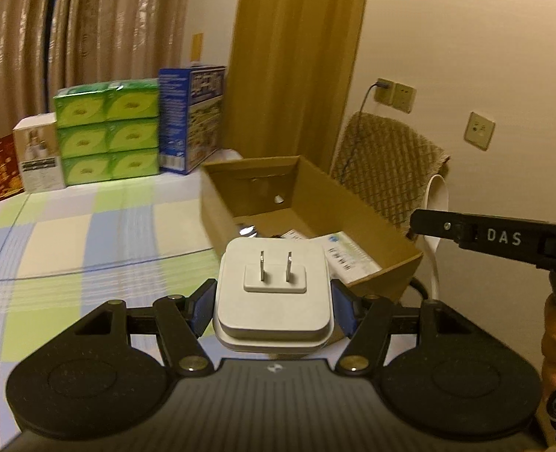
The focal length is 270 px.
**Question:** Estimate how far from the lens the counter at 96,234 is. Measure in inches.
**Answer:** 18 inches

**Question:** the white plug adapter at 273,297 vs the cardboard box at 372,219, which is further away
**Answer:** the cardboard box

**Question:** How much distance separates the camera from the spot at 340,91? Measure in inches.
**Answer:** 39 inches

